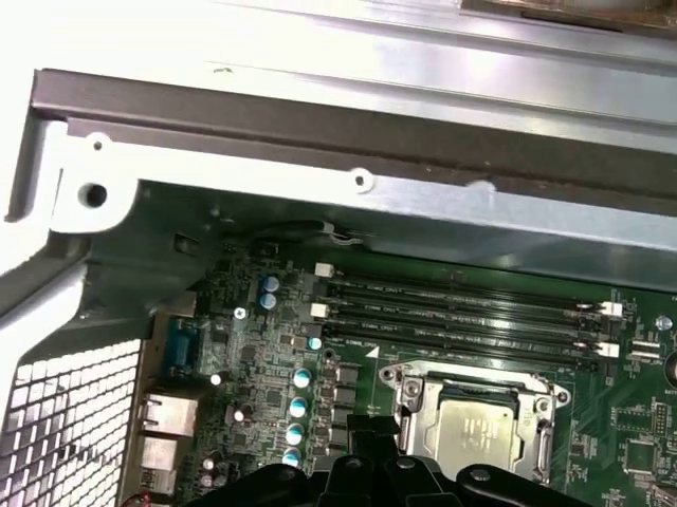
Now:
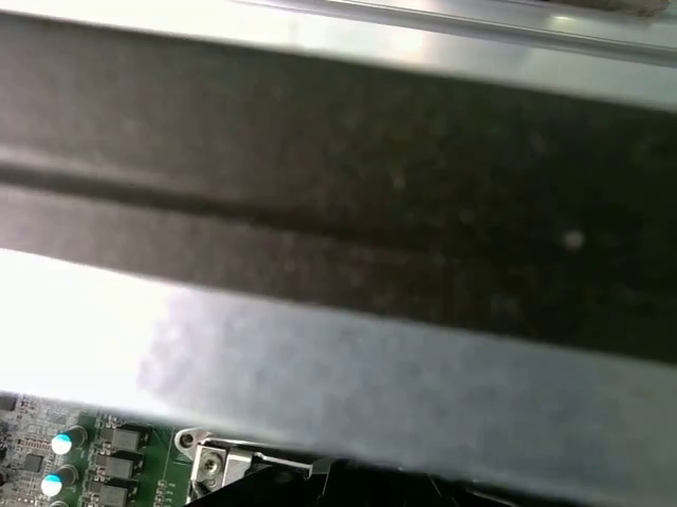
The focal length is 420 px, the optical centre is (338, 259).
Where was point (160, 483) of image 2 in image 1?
[369, 406]
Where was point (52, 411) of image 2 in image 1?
[282, 359]
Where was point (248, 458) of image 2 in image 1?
[439, 384]
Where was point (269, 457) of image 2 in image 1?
[455, 382]
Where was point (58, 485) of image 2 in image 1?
[303, 409]
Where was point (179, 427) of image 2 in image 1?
[380, 365]
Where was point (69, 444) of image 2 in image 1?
[307, 380]
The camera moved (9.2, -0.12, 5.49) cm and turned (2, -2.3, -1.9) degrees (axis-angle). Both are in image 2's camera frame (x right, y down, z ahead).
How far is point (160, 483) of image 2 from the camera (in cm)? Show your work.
In image 1: (369, 406)
Lens distortion: small
With the camera's turn undone = (369, 406) rotated by (-2, 2.3, 1.9) degrees = (381, 424)
Disparity in x = 381 - 160 = 221 px
Pixels from centre = 381 - 338 = 43 px
Depth = (focal length * move right - pixels from centre * move ahead) / disparity = (420 * 9.2 - 43 * 5.49) / 221 = (3864 - 236.07) / 221 = 3627.93 / 221 = 16.4 cm
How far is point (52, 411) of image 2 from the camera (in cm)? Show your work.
In image 1: (282, 359)
Lens distortion: small
With the camera's turn undone = (282, 359) rotated by (-2, 2.3, 1.9) degrees = (295, 372)
Disparity in x = 295 - 52 = 243 px
Pixels from centre = 295 - 338 = -43 px
Depth = (focal length * move right - pixels from centre * move ahead) / disparity = (420 * 9.2 - (-43) * 5.49) / 243 = (3864 - (-236.07)) / 243 = 4100.07 / 243 = 16.9 cm
